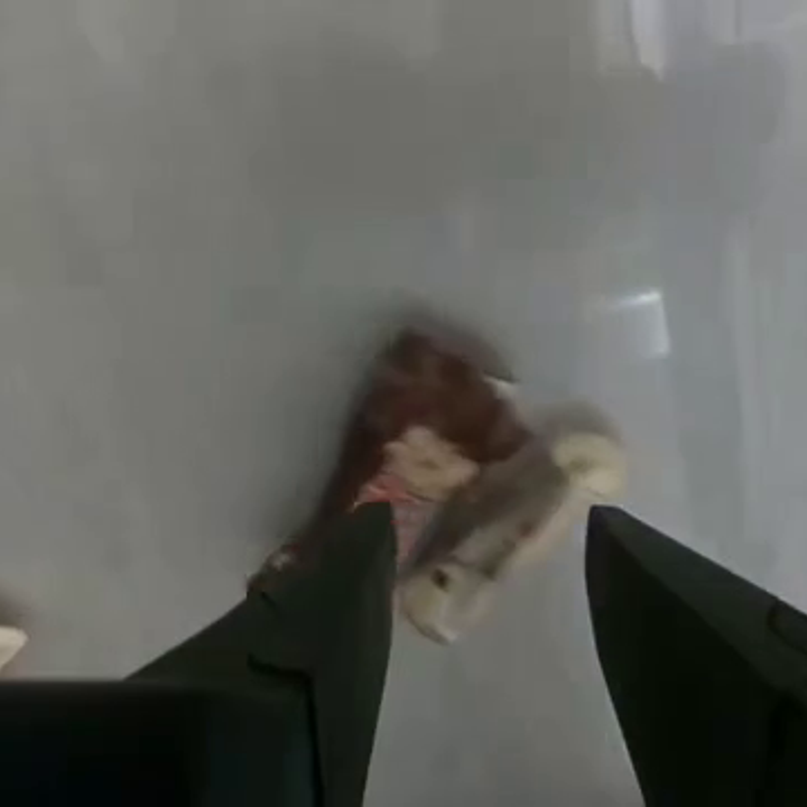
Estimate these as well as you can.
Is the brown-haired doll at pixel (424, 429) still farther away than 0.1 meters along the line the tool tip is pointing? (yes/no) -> no
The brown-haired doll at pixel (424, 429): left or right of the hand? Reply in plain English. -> Should be left.
